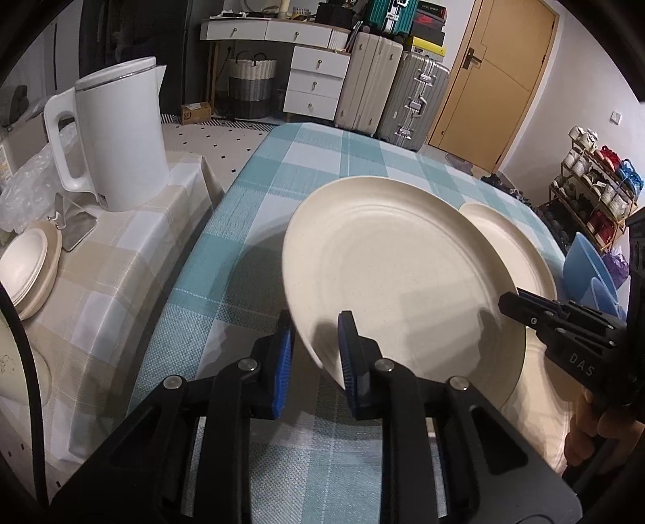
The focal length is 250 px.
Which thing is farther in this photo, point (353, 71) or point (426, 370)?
point (353, 71)

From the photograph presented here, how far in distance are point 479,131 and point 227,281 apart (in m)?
3.079

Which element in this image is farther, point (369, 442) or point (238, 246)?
point (238, 246)

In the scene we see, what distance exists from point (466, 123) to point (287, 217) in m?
2.855

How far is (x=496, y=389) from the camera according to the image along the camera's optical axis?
126 mm

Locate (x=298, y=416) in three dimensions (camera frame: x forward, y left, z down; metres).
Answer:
(0.143, 0.012, 0.116)

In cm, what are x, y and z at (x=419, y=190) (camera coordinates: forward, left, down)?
(23.8, -11.0, -6.2)

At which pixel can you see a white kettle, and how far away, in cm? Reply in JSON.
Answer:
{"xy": [121, 137], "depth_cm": 27.0}

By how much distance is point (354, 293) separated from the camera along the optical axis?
0.175m

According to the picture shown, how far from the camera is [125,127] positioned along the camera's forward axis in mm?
266

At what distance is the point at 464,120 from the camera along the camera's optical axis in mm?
2079

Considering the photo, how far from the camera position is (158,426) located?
0.044 m

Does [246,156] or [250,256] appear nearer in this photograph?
[250,256]

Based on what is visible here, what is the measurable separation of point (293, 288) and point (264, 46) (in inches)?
94.69

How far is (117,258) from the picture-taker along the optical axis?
0.288m

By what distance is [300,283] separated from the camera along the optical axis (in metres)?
0.159

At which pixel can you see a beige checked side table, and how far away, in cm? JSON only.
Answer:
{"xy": [121, 249], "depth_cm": 30.0}

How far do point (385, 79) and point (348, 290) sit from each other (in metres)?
1.939

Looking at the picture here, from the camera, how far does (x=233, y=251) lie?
227mm
